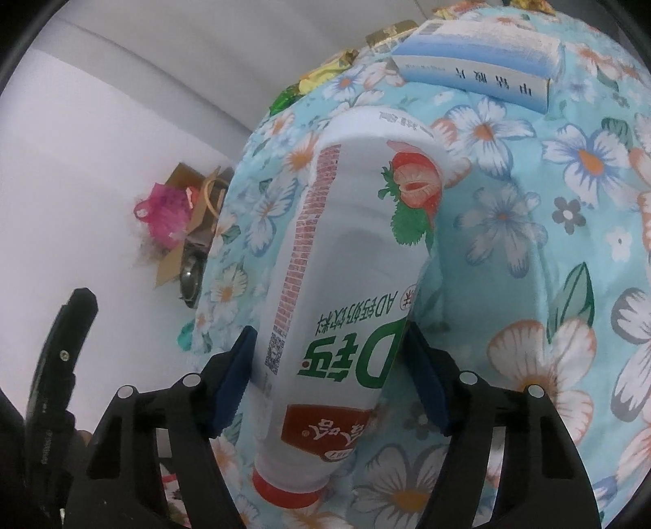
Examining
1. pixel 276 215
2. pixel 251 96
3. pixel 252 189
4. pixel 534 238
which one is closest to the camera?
pixel 534 238

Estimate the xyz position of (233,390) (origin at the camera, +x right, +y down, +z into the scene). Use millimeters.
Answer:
(-37, 46, 82)

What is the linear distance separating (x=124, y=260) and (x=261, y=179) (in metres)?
1.05

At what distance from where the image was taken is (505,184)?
10.0 cm

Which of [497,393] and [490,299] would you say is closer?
[497,393]

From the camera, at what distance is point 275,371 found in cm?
8.5

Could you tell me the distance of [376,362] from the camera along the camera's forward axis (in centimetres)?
8.6

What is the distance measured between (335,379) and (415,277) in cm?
4.6

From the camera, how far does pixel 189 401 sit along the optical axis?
6.2cm

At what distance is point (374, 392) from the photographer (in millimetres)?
88

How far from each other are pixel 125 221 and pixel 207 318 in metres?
1.03

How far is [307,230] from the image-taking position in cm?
8.8

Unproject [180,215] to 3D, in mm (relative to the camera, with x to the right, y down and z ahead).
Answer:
(-642, -225, 915)

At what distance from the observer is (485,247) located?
3.92 inches

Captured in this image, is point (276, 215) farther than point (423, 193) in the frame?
Yes

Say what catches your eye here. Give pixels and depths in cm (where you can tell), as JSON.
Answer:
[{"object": "blue floral tablecloth", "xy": [570, 252]}, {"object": "white drink bottle", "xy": [346, 293], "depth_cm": 8.3}]

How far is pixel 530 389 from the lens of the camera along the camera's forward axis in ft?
0.20

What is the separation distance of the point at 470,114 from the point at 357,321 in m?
0.15
